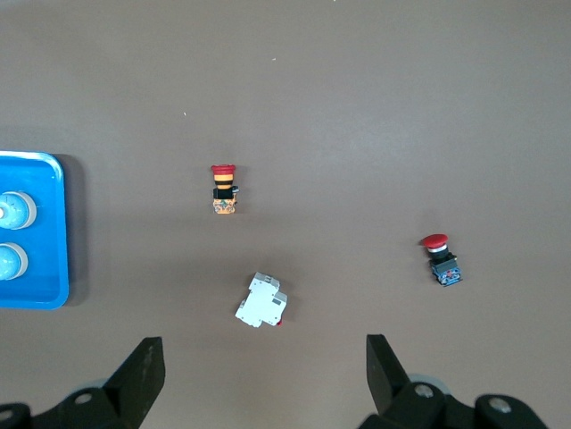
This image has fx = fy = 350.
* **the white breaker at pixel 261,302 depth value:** 55.8 centimeters
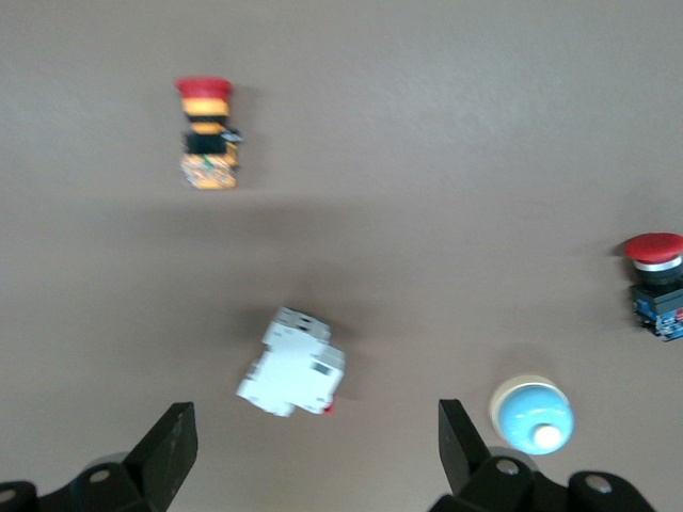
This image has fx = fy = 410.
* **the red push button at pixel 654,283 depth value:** 30.9 centimeters
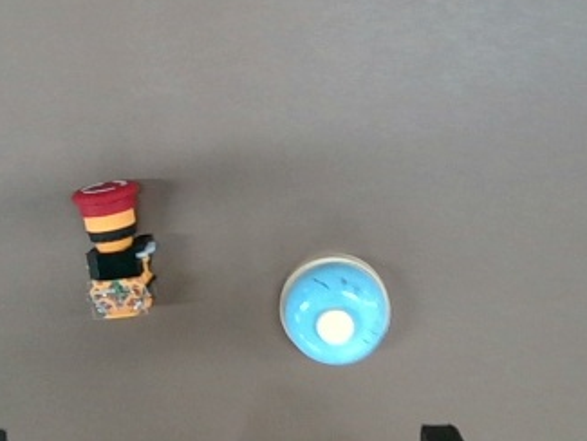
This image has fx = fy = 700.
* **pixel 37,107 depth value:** 41.5 centimeters
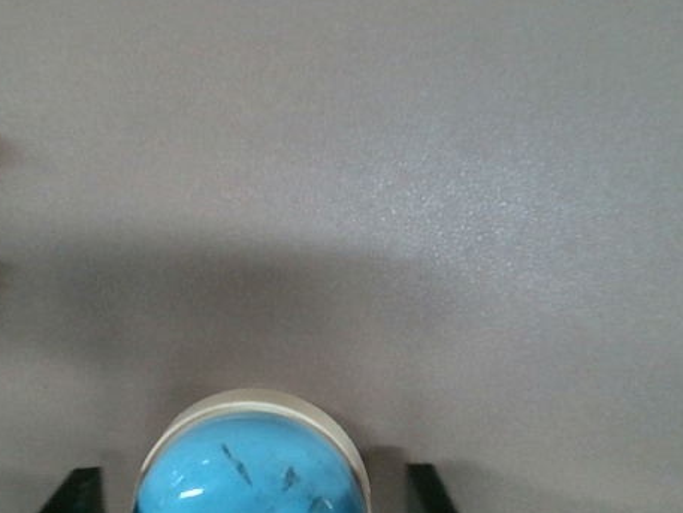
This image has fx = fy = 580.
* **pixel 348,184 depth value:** 15.8 centimeters
